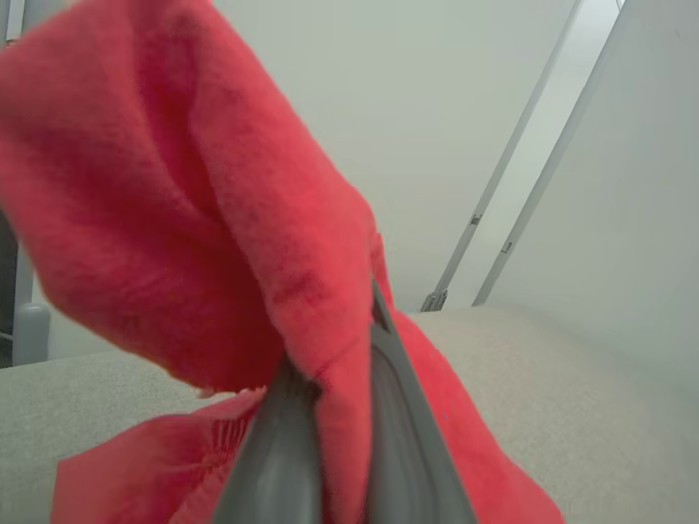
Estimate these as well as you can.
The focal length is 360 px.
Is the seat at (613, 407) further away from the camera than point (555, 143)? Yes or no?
No
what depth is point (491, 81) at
79.8 cm
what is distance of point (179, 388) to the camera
28.1 cm
